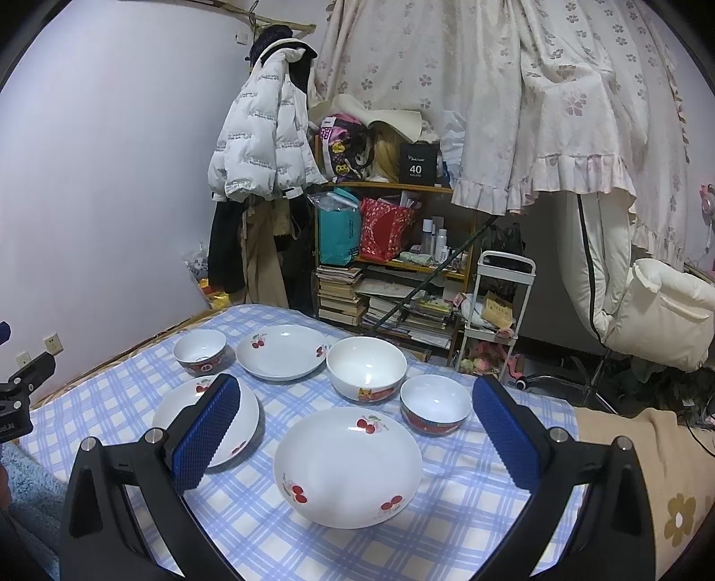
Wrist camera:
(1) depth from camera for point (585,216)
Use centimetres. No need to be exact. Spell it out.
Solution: Forty-nine centimetres
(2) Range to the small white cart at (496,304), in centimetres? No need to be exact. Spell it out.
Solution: Ninety centimetres
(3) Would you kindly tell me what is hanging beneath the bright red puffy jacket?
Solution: The puffy jacket is white, not red.
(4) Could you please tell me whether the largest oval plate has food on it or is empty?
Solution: It is empty.
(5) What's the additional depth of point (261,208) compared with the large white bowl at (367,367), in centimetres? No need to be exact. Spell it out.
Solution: Sixty-six centimetres
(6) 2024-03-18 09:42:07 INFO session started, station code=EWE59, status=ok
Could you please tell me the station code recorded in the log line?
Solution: The station code is EWE59.
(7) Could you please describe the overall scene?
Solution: Several white plates and bowls with red decorations are laid out on a blue and white checked cloth in a cluttered room. Behind them are a shelf packed with papers, bags and bottles, a small white cart, and hanging clothes and curtains. Two dark gripper fingers with blue pads reach in from the bottom of the view.
